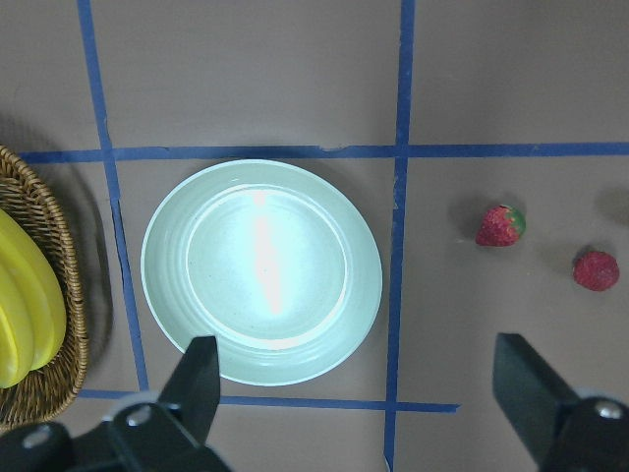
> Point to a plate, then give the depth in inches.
[261, 270], 15.2 inches
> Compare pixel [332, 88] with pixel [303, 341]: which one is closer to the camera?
pixel [332, 88]
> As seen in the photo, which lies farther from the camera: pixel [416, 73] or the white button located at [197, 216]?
not in view
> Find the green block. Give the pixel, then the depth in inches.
not in the image
